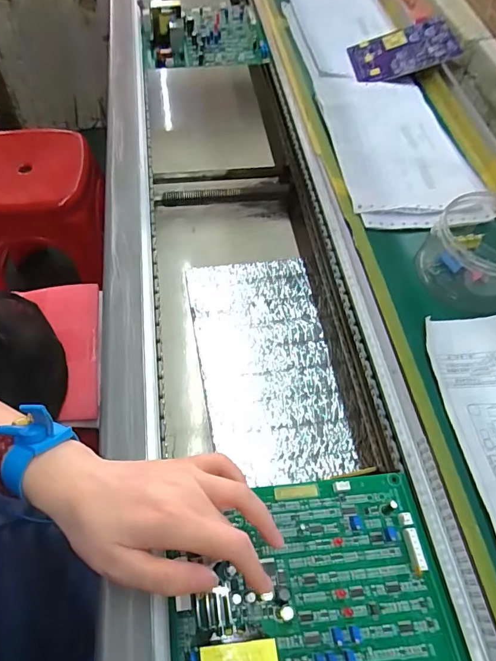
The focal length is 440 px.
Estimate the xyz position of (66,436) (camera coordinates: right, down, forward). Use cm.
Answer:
(-12.3, 7.2, 27.7)

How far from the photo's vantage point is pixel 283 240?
25.10 inches

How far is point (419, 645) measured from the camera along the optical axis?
286mm

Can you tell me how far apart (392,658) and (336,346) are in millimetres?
310

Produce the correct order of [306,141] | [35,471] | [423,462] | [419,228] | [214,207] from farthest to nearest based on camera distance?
[214,207] → [306,141] → [419,228] → [423,462] → [35,471]

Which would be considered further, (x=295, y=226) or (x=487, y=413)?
(x=295, y=226)

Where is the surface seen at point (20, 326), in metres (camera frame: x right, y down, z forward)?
(-0.360, -0.004, 0.654)

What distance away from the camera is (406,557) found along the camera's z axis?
0.315 metres

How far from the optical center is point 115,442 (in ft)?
1.073

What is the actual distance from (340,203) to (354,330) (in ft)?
0.490

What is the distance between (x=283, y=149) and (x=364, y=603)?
57.0cm

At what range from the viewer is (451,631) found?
29.4cm

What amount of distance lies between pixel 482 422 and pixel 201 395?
0.260 meters

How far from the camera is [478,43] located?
2.178 ft

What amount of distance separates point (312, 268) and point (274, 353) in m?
0.136

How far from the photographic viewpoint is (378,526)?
1.064ft

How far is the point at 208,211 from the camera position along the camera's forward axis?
25.02 inches

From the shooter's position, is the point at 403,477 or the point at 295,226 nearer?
the point at 403,477

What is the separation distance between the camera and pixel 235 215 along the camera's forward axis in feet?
2.129

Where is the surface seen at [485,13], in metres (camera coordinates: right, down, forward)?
(0.316, -0.428, 0.683)

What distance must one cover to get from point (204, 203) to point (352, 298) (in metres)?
0.281

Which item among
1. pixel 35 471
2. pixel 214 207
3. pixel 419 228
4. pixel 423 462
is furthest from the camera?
pixel 214 207

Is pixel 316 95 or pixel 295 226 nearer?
pixel 316 95
